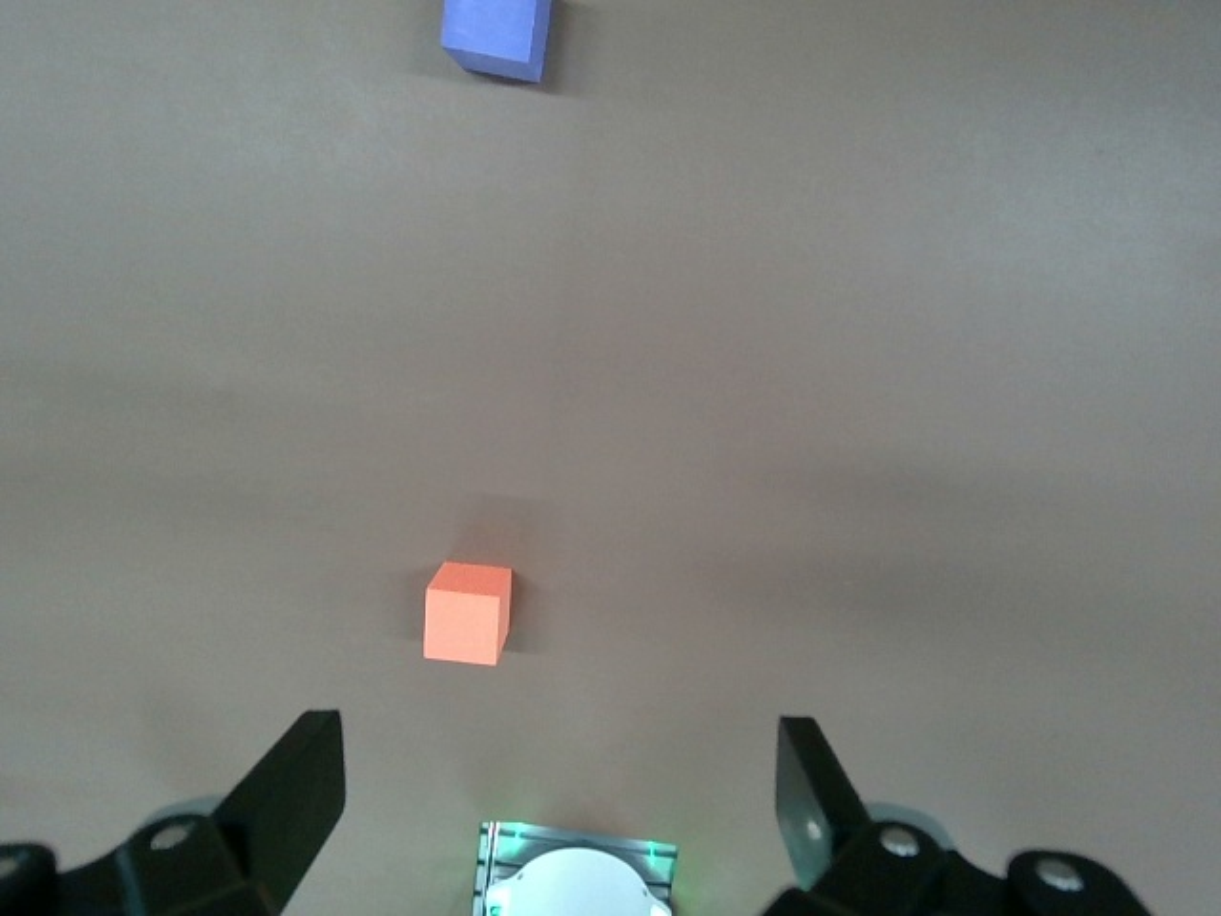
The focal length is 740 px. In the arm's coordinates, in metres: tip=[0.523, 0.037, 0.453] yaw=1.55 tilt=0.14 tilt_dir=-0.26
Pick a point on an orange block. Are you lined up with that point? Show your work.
Orange block: at (468, 596)
Where the gripper would land: (614, 396)
Gap right in the picture ≈ -0.117 m
Gap up in the picture ≈ -0.152 m
Picture right, in the arm's axes = (cos(yaw), sin(yaw)) = (cos(1.55), sin(1.55)) = (0.021, 1.000)
Picture up, in the arm's axes = (-sin(yaw), cos(yaw)) = (-1.000, 0.021)
Move = gap right × picture right + gap up × picture up = -0.117 × (0.021, 1.000) + (-0.152) × (-1.000, 0.021) = (0.150, -0.120) m
New position = tip + move = (0.523, 0.037) + (0.150, -0.120) = (0.673, -0.083) m
Length of the move = √(0.150² + (-0.120)²) = 0.192 m
Lined up (within 0.02 m)? 0.192 ≥ 0.02, so no
